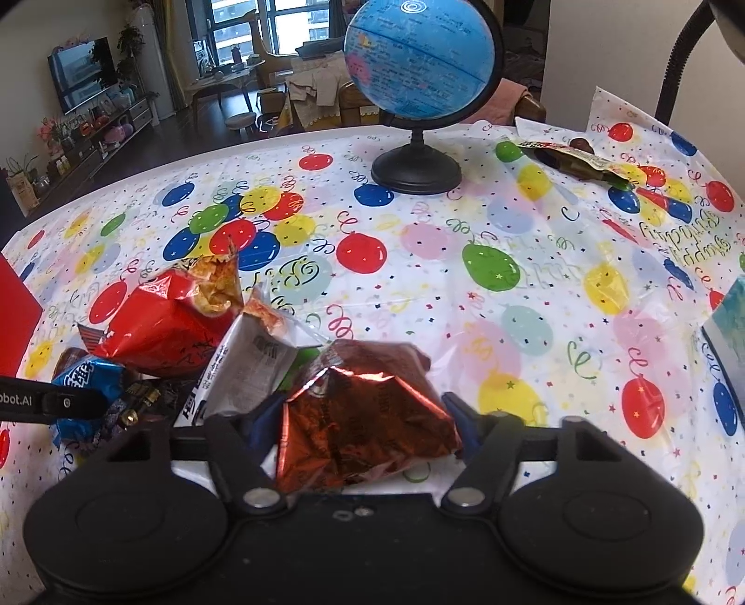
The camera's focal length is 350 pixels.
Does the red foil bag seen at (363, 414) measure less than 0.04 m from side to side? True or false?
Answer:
false
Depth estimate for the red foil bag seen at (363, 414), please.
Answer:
0.120 m
